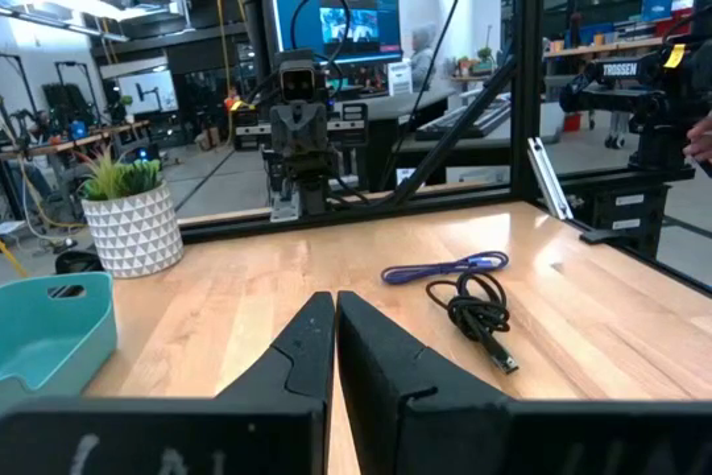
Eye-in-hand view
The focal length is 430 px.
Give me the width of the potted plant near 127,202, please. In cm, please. 12.4 cm
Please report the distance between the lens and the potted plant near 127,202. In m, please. 0.615 m
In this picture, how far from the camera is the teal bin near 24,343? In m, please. 0.472 m
